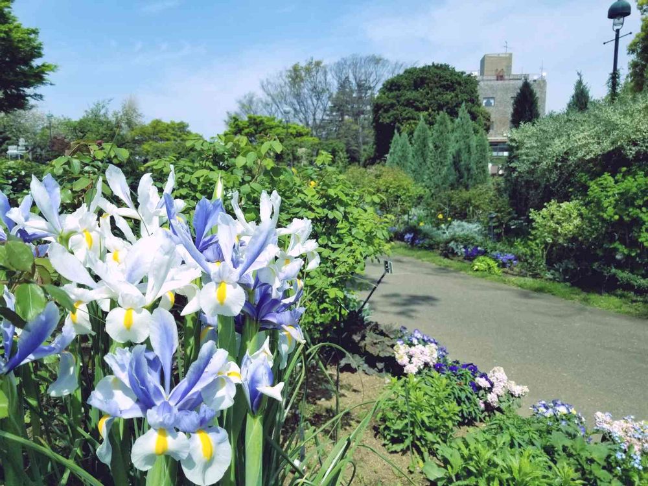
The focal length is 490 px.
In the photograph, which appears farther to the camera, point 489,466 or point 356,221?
point 356,221

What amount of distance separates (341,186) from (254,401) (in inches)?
105

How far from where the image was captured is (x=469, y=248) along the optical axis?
1034 cm

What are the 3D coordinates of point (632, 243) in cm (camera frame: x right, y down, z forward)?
(473, 0, 743)

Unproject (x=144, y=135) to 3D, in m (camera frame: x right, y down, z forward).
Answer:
(-11.34, -6.83, 30.73)

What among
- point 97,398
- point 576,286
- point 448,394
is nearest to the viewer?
point 97,398

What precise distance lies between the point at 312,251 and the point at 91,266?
591mm

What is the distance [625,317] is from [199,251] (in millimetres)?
6999

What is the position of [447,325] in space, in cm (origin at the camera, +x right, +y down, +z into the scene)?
(150, 100, 590)

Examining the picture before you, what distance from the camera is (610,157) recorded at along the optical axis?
8.57 meters

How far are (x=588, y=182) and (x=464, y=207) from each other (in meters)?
4.70

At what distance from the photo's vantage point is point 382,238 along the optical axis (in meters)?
3.56

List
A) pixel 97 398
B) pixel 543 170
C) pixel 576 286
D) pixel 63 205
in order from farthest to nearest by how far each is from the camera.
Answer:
pixel 543 170 > pixel 576 286 > pixel 63 205 > pixel 97 398

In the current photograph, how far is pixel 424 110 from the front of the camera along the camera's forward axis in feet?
108

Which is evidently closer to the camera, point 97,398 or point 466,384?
point 97,398

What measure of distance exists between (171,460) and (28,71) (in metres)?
22.8

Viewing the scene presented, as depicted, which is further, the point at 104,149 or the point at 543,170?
the point at 543,170

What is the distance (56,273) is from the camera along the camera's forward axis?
115 centimetres

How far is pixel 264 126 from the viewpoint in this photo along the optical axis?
28094 millimetres

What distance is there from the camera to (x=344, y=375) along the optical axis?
3.93 metres

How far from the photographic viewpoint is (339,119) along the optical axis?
44.1m

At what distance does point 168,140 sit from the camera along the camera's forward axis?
31094mm

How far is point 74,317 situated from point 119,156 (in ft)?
5.39
